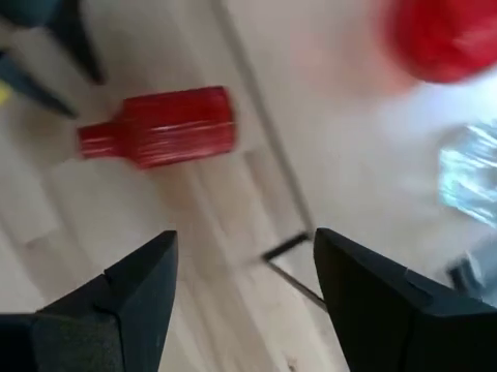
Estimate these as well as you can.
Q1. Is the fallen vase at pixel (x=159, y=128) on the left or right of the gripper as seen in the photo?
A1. left

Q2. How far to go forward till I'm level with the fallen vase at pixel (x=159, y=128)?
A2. ~16.3 centimetres

